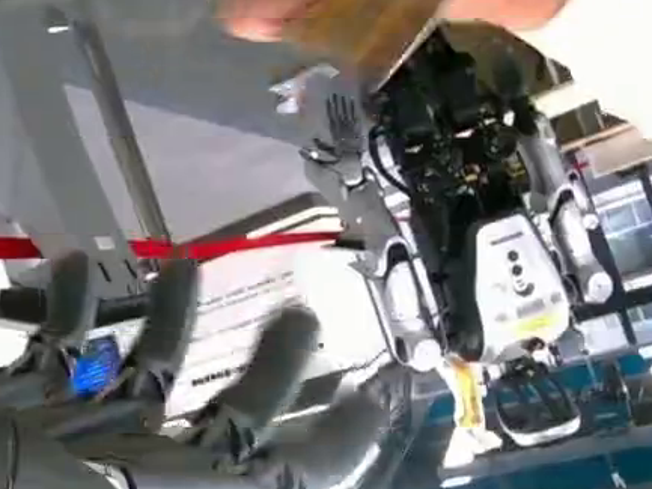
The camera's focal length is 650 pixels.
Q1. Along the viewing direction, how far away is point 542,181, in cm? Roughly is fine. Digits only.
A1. 206

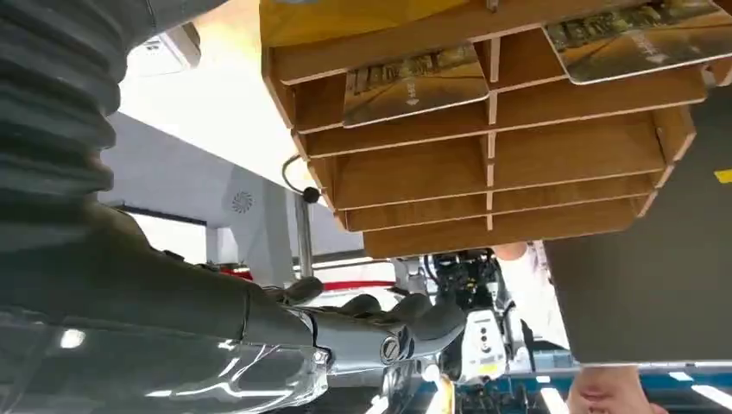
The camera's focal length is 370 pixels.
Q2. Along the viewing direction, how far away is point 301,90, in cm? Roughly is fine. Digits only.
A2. 20

